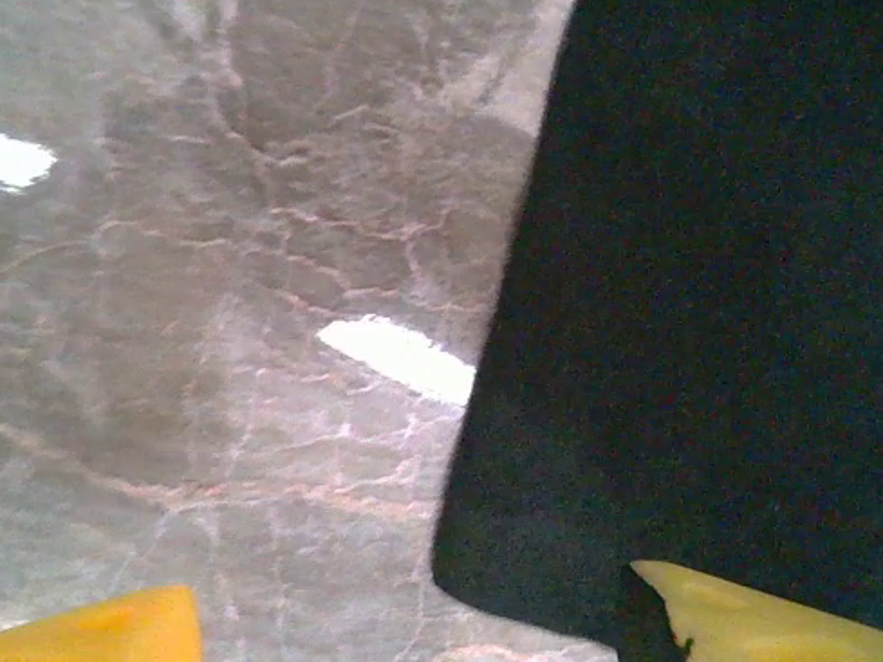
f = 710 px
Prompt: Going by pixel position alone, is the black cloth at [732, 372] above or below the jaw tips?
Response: In the 2D image, the black cloth at [732, 372] is above the jaw tips.

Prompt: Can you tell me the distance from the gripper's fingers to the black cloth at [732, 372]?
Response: The straight-line distance between the gripper tips and the black cloth is 0.062 m.

